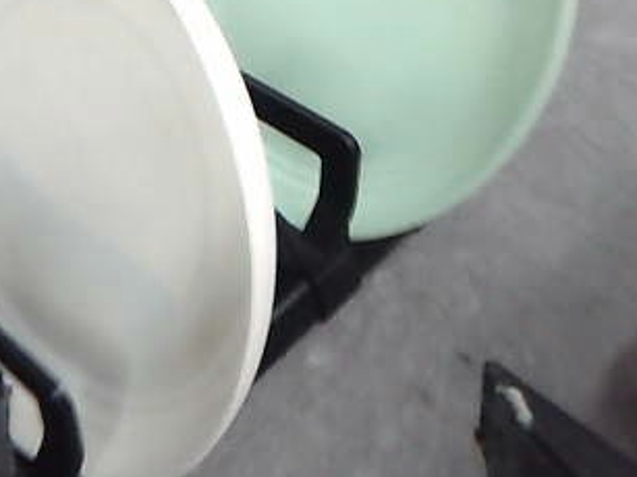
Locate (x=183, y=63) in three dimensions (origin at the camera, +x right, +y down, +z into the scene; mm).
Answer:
(-39, -51, 271)

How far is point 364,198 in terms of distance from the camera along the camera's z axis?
1.263 feet

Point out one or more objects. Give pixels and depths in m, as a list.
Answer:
- white plate [57,212]: 0.331 m

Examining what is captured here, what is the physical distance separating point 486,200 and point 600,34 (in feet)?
0.46

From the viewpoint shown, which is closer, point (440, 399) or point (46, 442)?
point (46, 442)

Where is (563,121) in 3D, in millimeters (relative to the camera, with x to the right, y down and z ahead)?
(120, -58, 473)

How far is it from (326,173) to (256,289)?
0.12 metres

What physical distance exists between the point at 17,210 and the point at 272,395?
0.12 meters

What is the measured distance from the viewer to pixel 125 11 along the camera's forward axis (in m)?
0.28

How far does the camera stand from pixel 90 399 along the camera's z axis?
1.081 ft

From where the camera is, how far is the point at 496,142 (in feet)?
1.16

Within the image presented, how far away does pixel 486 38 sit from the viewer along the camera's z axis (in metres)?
0.37

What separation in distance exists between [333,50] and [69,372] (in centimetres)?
17.4

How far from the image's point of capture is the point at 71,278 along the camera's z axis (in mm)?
334

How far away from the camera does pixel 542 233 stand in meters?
0.43

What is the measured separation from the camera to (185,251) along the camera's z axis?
0.972 feet

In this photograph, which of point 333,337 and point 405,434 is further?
point 333,337

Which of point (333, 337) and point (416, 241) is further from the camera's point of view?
point (416, 241)
